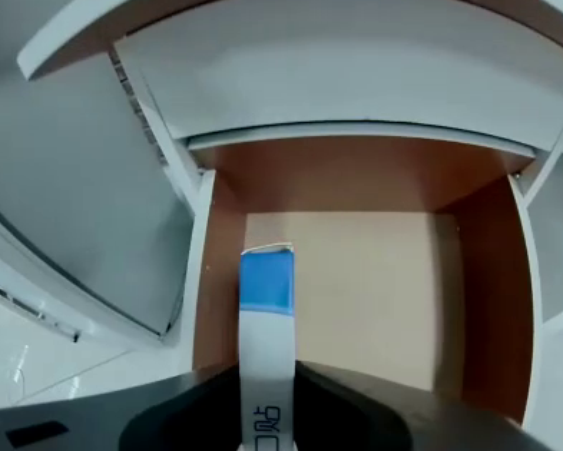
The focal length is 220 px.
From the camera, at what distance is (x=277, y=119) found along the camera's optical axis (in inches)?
5.12

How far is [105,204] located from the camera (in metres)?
0.47

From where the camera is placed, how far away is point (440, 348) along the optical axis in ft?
0.70

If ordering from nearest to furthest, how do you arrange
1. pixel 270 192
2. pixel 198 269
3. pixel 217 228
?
1. pixel 198 269
2. pixel 217 228
3. pixel 270 192

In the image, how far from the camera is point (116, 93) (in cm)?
49.8

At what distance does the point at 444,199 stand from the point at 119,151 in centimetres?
74.9

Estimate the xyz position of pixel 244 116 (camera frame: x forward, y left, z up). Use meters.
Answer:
(0.129, 0.022, 0.068)

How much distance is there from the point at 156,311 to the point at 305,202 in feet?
2.23

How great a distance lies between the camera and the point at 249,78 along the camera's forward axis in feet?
0.35

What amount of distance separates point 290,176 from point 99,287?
1.795 feet

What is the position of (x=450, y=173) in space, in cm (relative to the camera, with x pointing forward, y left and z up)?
(16.9, -15.1, 4.9)

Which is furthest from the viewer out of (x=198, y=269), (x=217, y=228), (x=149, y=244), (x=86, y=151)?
(x=149, y=244)

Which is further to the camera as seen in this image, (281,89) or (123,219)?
(123,219)

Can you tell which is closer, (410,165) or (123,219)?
(410,165)

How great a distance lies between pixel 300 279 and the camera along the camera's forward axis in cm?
25.5

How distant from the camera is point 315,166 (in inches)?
6.95

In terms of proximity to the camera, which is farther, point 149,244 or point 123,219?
point 149,244

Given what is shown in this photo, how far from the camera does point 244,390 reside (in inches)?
3.15

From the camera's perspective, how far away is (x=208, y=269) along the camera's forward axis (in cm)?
16.8

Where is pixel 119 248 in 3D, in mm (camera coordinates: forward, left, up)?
(513, 453, -55)

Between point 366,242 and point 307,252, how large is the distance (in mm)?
76

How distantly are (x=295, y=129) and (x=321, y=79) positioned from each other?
0.04m

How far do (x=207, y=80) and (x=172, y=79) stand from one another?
2.1 cm
